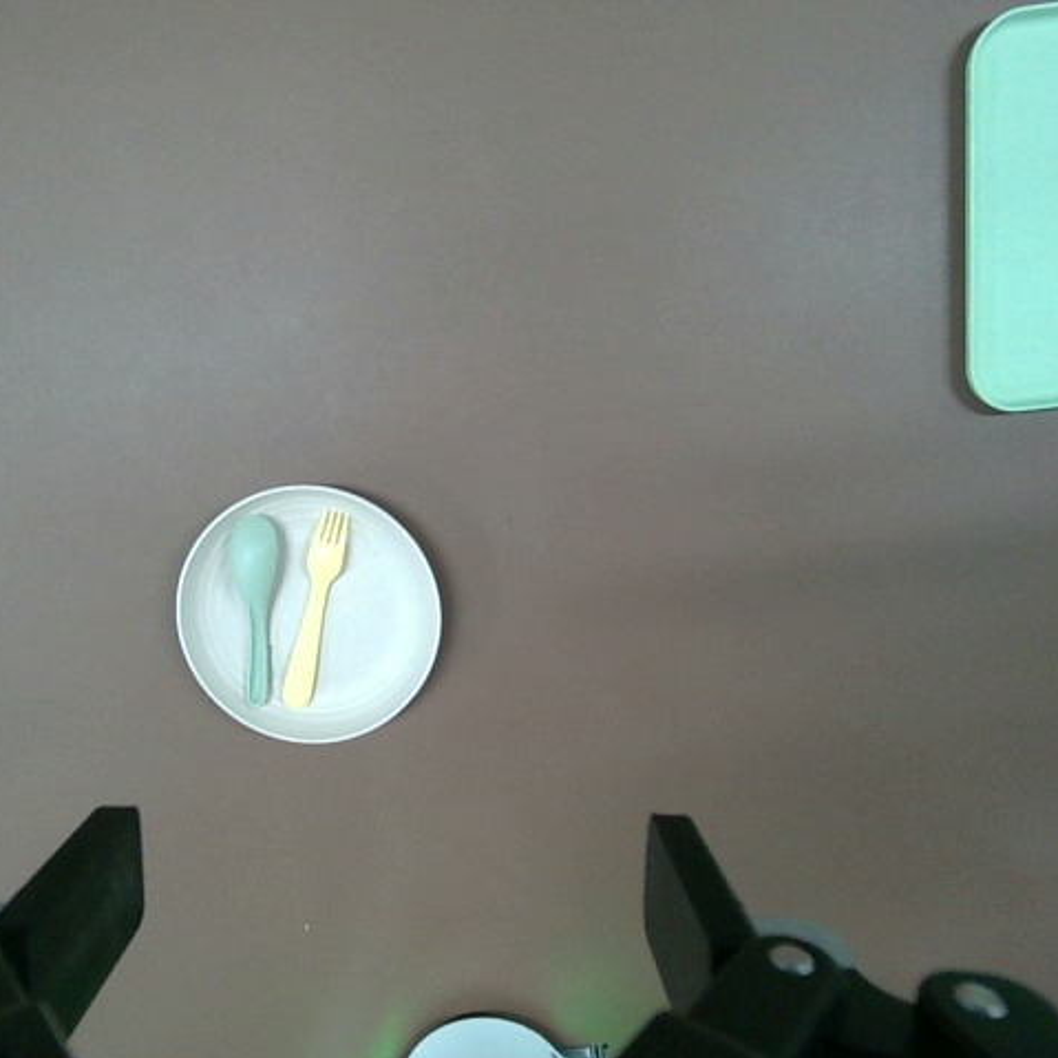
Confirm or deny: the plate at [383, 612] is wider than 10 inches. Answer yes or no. no
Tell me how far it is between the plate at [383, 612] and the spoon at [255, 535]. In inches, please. Straight-line distance, the plate at [383, 612] to the spoon at [255, 535]: 4.4 inches.
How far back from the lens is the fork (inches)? The distance from the camera to the fork is 25.3 inches.
